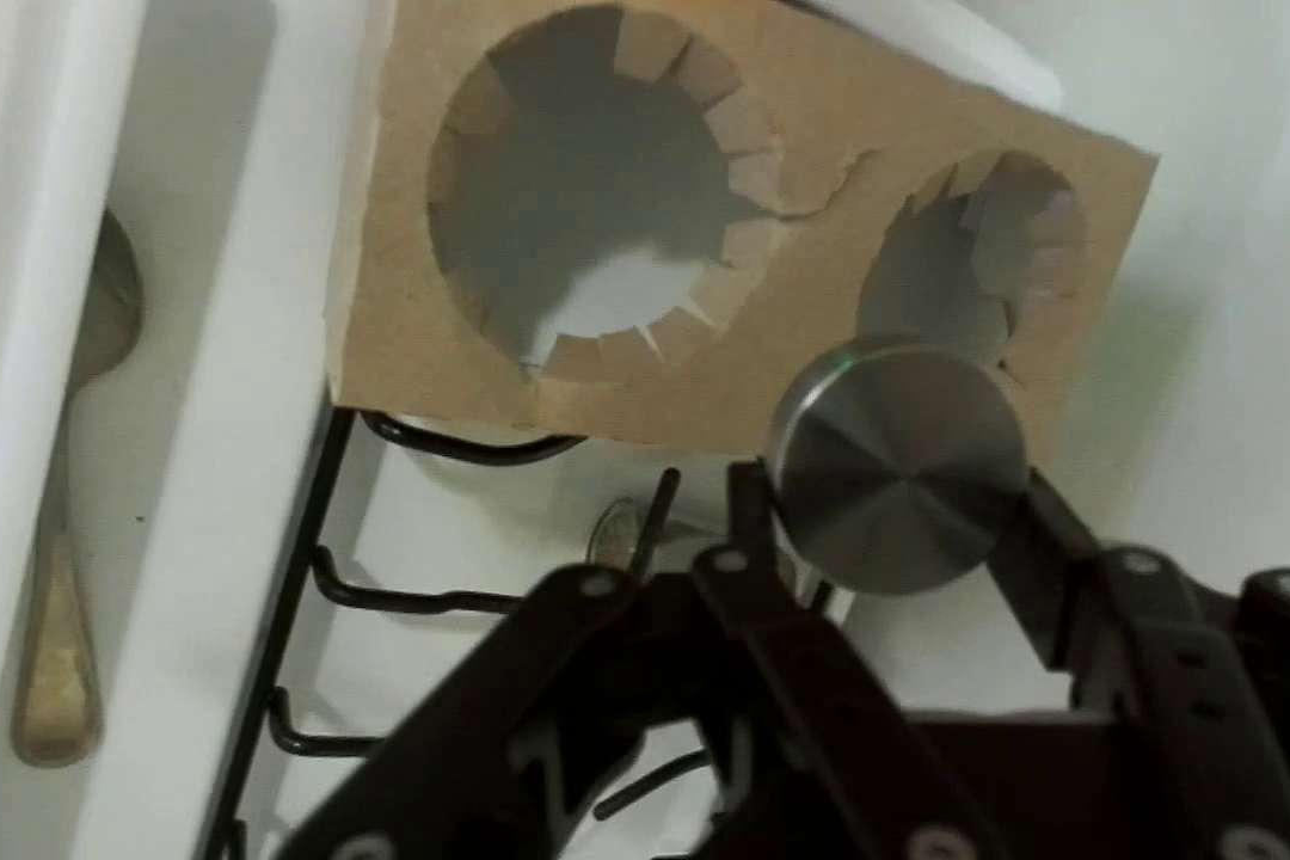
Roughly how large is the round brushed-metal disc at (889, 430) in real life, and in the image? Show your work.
Physical size ≈ 4.7 cm
Edge pixels: (865, 339), (932, 587)
Size in pixels = sqrt((932 - 865)^2 + (587 - 339)^2) = 257 px
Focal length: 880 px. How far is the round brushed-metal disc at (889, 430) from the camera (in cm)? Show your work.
Depth = focal length * physical size / size in pixels = 880 * 4.7 / 257 = 16.1 cm
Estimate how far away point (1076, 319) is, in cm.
27.2
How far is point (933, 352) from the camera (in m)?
0.15
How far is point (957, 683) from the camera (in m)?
0.42
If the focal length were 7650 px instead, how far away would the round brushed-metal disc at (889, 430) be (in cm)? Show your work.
Depth = focal length * physical size / size in pixels = 7650 * 4.7 / 257 = 139.9 cm
